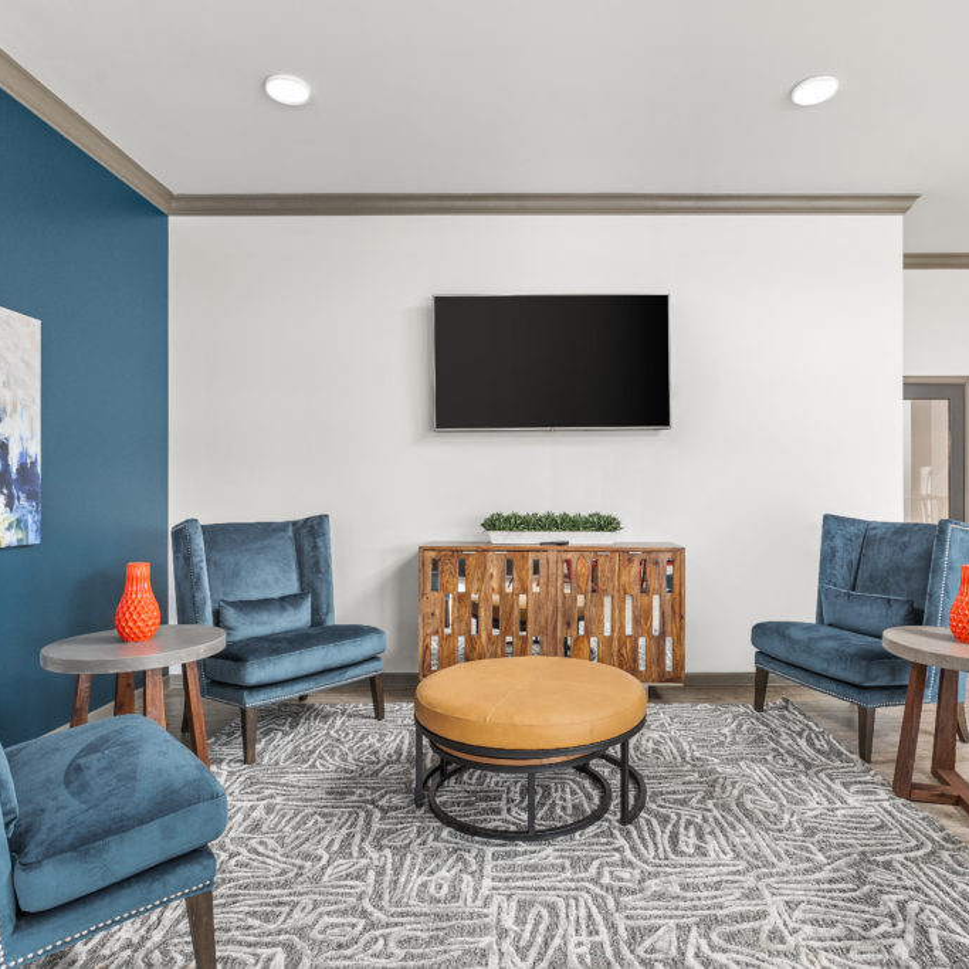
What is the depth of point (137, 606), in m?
2.31
